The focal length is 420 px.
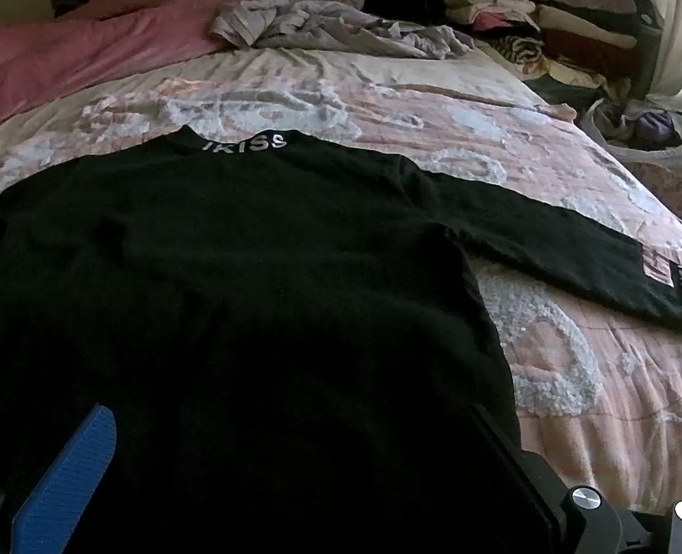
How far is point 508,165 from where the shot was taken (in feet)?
1.588

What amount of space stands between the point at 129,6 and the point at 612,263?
186.4 centimetres

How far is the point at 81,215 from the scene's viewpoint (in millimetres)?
328

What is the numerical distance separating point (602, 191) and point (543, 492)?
20.60 inches

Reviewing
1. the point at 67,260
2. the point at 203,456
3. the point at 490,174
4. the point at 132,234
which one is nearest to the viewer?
the point at 203,456

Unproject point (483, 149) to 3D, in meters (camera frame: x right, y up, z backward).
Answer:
(0.192, 0.168, -0.517)

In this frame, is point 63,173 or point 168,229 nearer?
point 168,229

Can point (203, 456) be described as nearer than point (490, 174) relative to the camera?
Yes

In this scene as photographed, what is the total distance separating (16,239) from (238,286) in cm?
22.2

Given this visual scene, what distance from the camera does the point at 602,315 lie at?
292 mm

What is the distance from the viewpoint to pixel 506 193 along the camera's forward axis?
0.407m

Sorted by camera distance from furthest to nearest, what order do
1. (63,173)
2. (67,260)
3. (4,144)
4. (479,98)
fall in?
(479,98) → (4,144) → (63,173) → (67,260)

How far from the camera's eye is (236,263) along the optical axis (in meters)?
0.291

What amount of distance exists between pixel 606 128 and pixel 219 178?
4.897 ft

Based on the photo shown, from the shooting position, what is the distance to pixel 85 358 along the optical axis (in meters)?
0.218

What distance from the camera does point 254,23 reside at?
969 mm

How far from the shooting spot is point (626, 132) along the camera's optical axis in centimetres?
120.6

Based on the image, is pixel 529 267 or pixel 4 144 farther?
pixel 4 144

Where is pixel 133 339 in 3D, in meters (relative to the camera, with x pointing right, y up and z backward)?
(-0.127, -0.038, -0.233)

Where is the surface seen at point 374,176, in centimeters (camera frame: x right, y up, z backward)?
(3.4, 9.9, -40.4)

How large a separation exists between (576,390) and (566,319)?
0.062 metres

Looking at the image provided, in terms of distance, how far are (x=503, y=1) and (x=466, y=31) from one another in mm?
227

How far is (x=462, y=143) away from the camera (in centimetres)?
52.1
